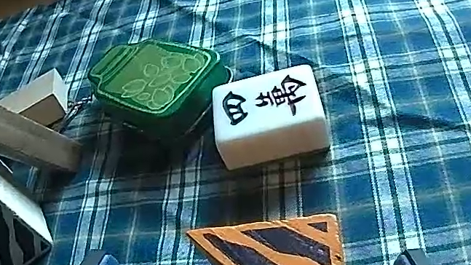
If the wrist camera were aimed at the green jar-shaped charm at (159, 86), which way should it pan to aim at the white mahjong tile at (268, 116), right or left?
right
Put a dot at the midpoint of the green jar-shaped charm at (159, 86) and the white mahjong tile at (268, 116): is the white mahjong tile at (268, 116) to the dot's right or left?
right
